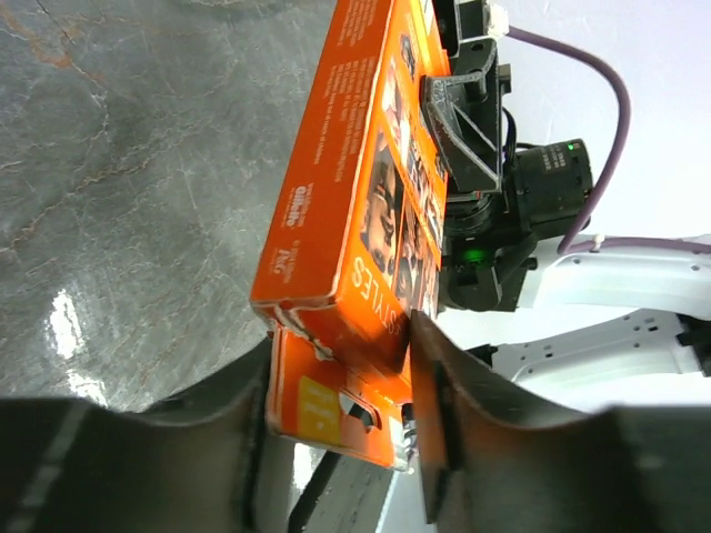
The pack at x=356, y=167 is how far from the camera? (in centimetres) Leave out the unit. 11.2
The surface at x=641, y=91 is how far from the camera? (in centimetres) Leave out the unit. 68.9
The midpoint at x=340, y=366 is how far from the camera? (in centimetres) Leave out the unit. 12.0
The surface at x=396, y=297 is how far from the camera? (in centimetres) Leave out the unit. 13.1
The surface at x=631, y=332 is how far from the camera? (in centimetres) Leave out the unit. 43.9
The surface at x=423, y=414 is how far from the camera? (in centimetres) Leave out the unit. 10.3
